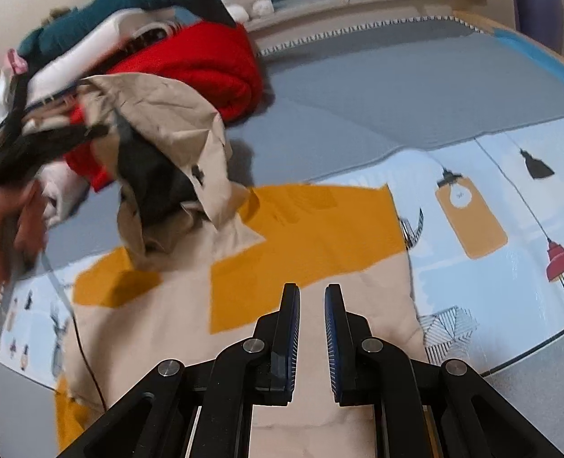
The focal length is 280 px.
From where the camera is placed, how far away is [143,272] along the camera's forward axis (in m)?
0.380

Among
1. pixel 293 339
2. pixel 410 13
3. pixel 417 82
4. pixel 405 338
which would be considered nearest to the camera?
pixel 293 339

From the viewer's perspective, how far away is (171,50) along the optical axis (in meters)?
0.483

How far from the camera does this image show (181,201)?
411 mm

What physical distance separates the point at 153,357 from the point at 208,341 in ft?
0.317

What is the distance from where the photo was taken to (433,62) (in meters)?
0.527

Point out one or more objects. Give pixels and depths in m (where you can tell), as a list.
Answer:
- bed [398, 101]: 0.469 m
- lamp-print sheet [533, 192]: 0.261 m
- folded red blanket [213, 66]: 0.497 m
- beige-and-orange hooded jacket [291, 274]: 0.306 m
- teal shark plush [141, 3]

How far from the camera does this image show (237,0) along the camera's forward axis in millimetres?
766

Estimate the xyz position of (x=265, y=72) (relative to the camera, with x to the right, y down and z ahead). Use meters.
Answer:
(-0.060, -0.487, 0.774)

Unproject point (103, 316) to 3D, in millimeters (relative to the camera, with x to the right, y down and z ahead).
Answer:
(-280, 137, 352)

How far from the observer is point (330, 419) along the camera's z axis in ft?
0.698

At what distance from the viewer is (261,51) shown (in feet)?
2.975

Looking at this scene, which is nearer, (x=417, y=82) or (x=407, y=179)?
(x=407, y=179)

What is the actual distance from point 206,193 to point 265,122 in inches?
10.94

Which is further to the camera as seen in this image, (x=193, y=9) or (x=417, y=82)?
(x=193, y=9)

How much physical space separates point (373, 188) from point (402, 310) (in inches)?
6.92

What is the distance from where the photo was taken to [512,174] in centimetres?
28.9

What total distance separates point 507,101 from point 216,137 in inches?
21.55
